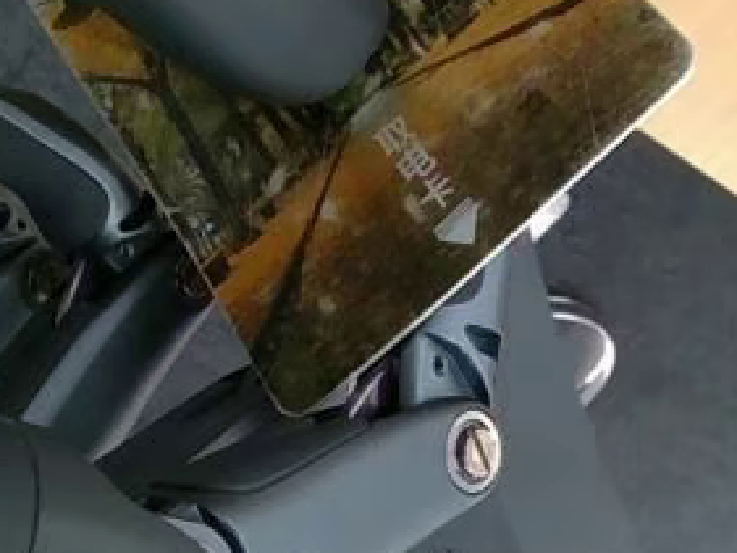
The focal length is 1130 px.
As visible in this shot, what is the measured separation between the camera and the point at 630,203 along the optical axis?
1.517 meters

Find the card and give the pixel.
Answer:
[410,87]

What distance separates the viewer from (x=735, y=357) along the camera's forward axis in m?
1.859

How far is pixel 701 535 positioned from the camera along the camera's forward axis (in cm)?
228.7

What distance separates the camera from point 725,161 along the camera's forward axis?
38.1 centimetres

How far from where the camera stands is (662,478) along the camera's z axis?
6.840 feet

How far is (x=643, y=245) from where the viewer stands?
5.219 ft
